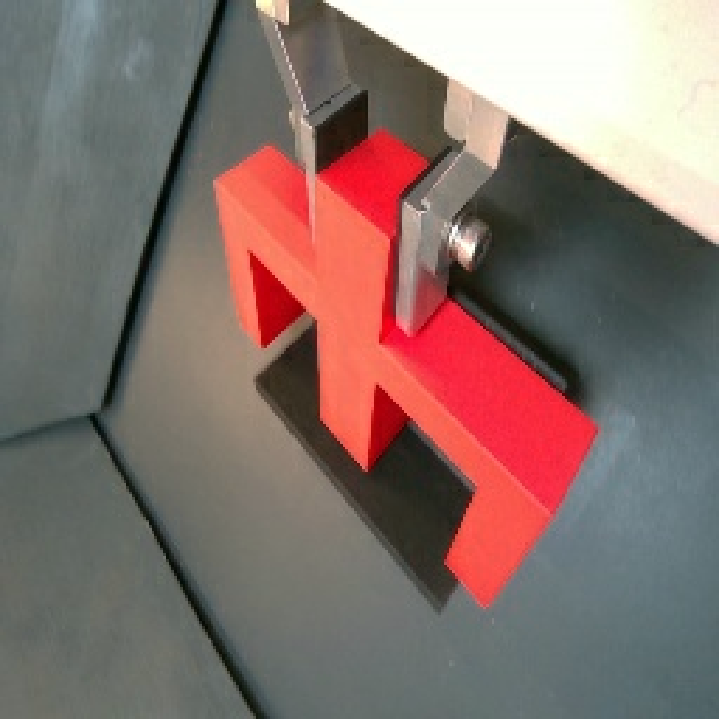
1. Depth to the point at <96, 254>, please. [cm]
31.1
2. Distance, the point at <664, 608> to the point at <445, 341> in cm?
11.9
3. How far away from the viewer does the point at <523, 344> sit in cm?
15.1
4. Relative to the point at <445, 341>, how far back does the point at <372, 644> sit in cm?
8.8
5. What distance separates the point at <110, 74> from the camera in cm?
27.8
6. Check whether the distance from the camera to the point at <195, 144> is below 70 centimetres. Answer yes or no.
yes
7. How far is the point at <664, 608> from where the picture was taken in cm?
16.6
